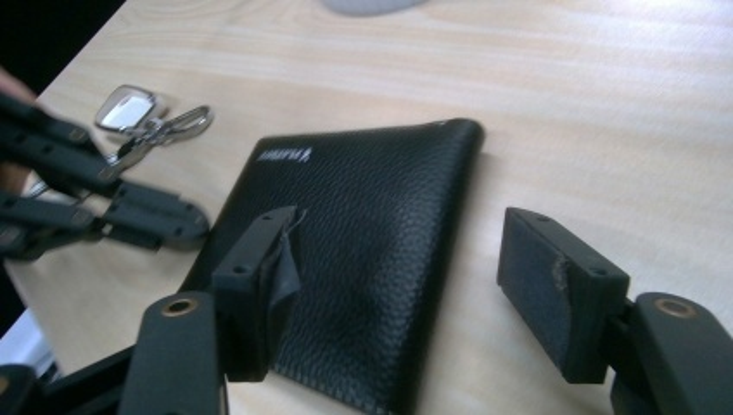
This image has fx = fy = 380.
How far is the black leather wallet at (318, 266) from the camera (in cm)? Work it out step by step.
Physical size ≈ 9.8 cm
Endpoints: (290, 377), (354, 131)
Apparent size = √((354 − 290)² + (377 − 131)²) = 254 px
Depth = focal length × physical size / apparent size = 380 × 9.8 / 254 = 14.7 cm
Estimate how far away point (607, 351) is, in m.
0.067
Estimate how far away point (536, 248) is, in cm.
8.0
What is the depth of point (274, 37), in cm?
25.9
